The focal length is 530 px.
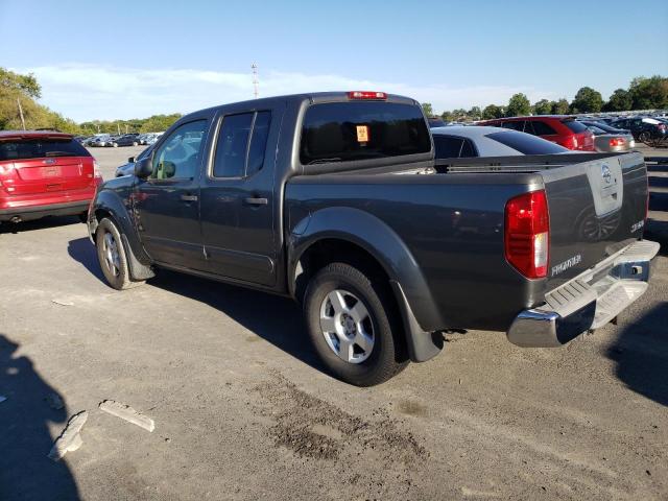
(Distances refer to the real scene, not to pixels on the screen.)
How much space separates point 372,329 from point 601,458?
1460mm

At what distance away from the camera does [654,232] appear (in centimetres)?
681

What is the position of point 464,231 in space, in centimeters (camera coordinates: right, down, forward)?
(70, -10, 280)

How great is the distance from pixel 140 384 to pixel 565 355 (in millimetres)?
3095

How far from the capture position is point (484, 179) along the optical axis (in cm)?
276

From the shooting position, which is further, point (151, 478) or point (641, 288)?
point (641, 288)

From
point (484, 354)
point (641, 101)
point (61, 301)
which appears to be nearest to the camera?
point (484, 354)

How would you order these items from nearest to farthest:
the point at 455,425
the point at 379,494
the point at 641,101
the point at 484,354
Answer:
the point at 379,494, the point at 455,425, the point at 484,354, the point at 641,101

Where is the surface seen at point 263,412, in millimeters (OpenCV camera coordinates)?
(-446, 1028, 3332)

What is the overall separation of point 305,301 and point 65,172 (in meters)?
7.17

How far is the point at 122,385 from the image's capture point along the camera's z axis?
149 inches

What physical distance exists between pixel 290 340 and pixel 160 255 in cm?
179

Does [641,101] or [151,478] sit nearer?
[151,478]

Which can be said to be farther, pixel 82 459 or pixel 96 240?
pixel 96 240

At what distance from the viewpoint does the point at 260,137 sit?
4062 millimetres

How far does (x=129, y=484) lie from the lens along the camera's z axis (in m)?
2.70

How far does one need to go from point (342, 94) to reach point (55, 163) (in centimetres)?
681

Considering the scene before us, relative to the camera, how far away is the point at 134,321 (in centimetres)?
504

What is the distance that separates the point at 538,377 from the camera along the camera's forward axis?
3.58 m

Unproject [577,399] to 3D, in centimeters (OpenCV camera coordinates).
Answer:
(151, 92, 326)

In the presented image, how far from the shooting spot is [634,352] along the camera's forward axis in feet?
12.5

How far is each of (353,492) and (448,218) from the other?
1.48 meters

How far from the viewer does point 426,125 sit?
489 cm
